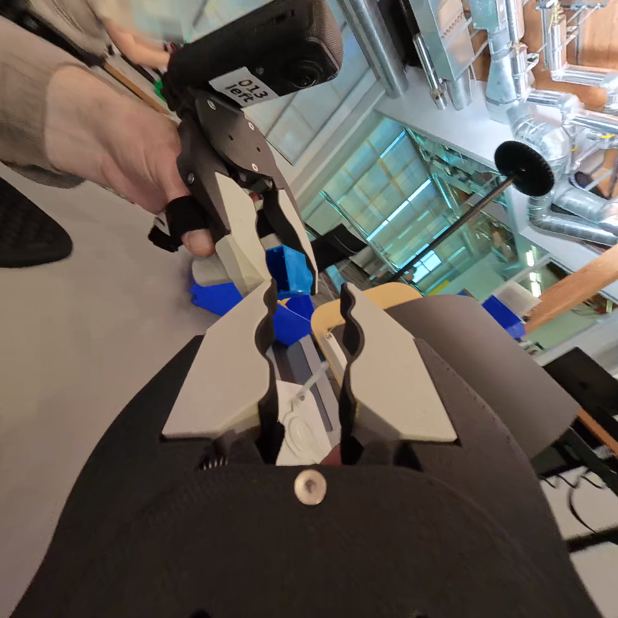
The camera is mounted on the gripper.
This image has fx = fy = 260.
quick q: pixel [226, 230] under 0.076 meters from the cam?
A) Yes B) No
B) No
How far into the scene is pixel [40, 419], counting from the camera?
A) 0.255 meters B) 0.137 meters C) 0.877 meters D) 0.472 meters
A) 0.255 meters
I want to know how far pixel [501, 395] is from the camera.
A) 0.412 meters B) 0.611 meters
A) 0.412 meters
